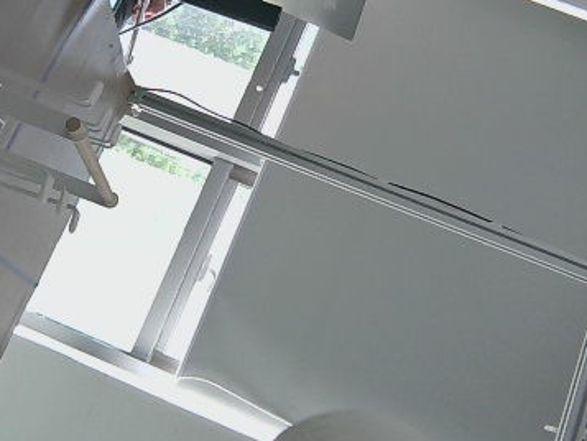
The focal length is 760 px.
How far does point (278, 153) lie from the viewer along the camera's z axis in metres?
1.362

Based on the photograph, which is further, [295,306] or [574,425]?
[295,306]

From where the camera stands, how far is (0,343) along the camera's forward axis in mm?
1214

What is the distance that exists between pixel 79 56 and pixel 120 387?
5.047 ft

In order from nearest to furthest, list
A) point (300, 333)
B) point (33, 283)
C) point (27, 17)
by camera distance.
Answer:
point (27, 17) → point (33, 283) → point (300, 333)

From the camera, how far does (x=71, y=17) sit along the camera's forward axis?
97.2 centimetres

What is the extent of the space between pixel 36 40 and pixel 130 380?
1690mm

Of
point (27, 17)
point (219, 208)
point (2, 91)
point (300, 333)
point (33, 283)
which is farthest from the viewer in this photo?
point (219, 208)

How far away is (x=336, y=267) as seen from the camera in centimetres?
258.9

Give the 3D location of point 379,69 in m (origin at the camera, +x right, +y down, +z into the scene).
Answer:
(0.309, -0.549, 2.826)

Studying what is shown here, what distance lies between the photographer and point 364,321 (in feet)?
8.372

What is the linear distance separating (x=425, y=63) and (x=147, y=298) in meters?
1.319

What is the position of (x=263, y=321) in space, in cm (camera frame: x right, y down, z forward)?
(-9.9, 33.3, 253.3)

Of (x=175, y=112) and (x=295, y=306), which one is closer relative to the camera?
(x=175, y=112)

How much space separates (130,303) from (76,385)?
1.389 feet

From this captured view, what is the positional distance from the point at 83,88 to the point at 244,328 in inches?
59.69

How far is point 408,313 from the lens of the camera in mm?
2566

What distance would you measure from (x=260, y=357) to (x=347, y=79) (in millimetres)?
1053

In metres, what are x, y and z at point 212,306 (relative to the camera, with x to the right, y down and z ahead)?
(-0.268, 0.287, 2.537)

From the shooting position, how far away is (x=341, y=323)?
2.546 meters

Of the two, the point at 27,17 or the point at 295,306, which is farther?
the point at 295,306

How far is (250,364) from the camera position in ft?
8.190

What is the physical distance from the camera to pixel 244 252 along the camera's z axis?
8.494ft
